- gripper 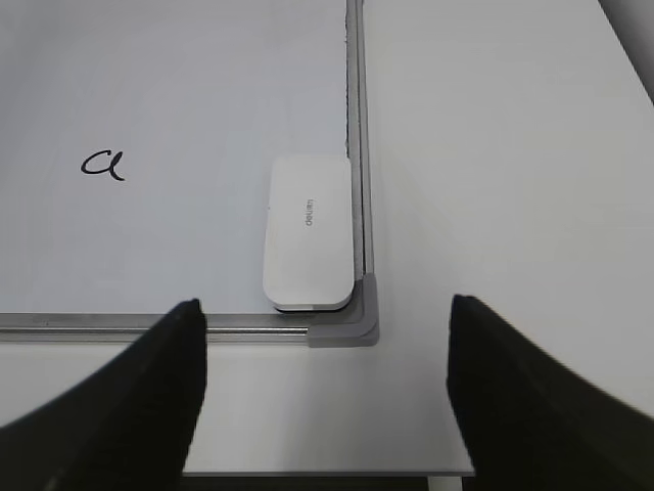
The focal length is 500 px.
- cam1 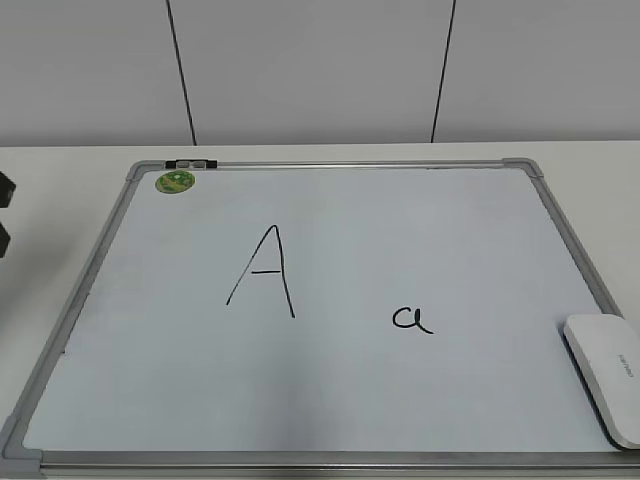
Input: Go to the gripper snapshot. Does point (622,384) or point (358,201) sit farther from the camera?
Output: point (358,201)
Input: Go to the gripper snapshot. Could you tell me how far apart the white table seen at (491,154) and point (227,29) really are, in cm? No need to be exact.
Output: 31 centimetres
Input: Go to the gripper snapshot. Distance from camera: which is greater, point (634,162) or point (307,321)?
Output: point (634,162)
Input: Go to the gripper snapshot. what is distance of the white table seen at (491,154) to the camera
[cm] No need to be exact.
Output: 40 centimetres
